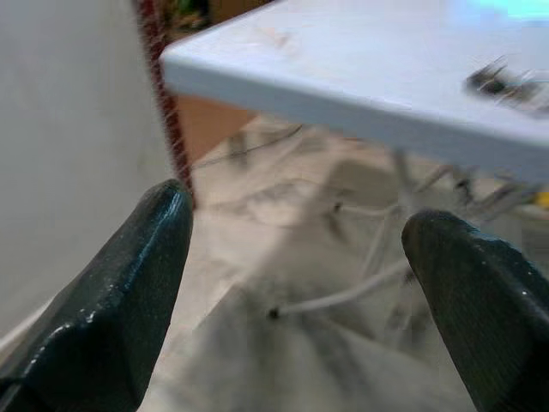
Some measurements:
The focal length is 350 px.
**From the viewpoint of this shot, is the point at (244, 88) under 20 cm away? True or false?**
False

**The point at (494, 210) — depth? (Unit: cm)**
57.1 cm

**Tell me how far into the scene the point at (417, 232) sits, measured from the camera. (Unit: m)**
0.099 m

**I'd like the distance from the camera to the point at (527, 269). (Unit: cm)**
6.7 cm

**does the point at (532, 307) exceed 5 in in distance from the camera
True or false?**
False

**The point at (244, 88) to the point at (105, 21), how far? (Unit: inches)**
25.1 in

